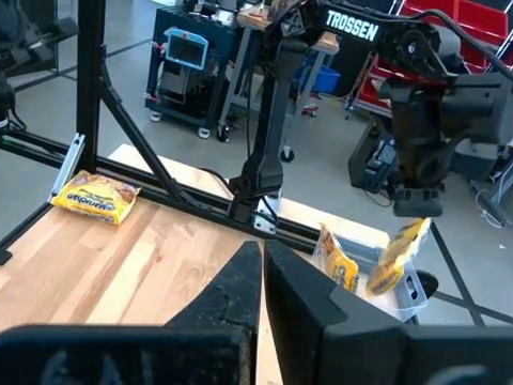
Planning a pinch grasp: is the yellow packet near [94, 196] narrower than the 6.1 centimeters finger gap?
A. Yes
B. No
B
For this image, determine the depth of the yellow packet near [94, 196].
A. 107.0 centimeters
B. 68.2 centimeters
B
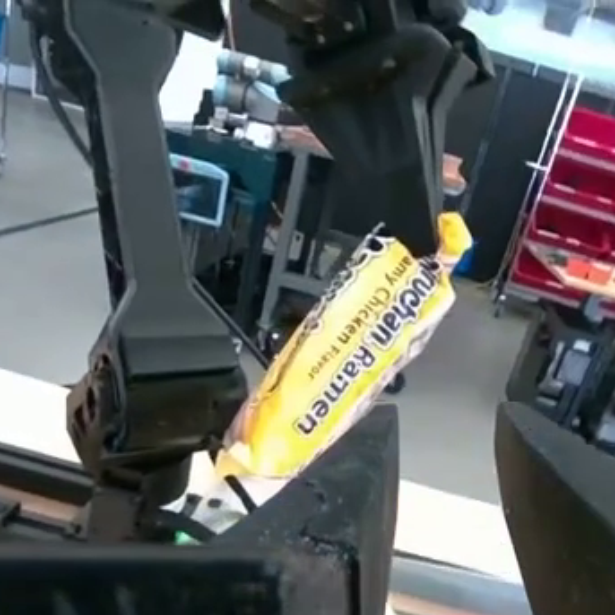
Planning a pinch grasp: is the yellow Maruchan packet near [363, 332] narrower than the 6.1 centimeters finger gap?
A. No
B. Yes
B
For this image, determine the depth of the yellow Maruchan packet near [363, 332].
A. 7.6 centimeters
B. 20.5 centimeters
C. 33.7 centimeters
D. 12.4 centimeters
B
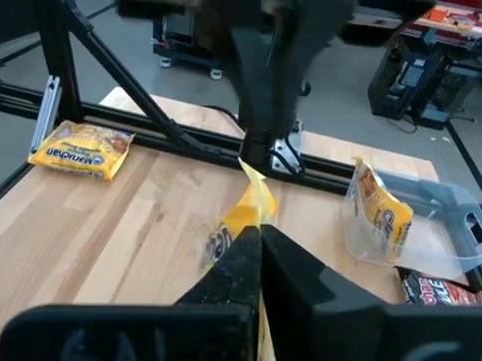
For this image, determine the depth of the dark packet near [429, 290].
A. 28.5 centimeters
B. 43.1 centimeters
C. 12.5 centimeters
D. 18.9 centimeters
B
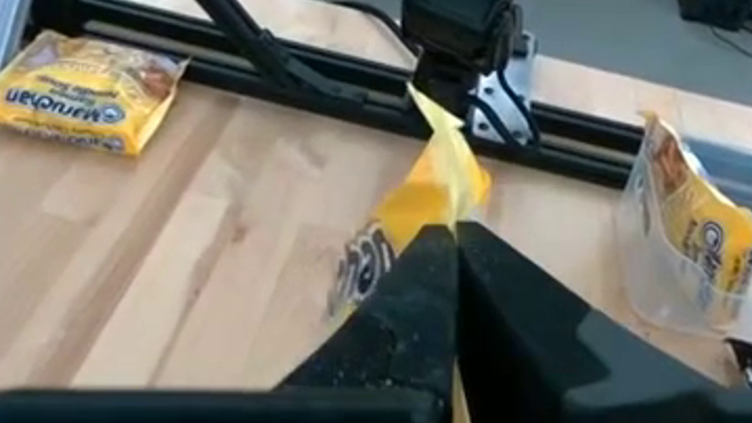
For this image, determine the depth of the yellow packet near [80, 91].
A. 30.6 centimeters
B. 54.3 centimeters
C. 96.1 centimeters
B
